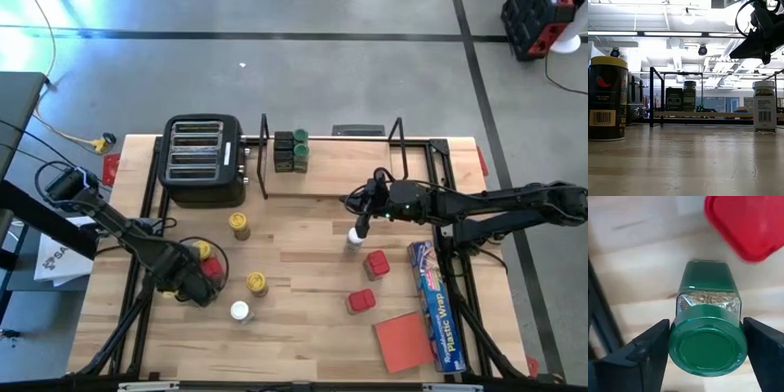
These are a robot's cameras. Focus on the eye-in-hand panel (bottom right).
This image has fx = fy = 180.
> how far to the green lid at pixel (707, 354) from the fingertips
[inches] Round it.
1 inch
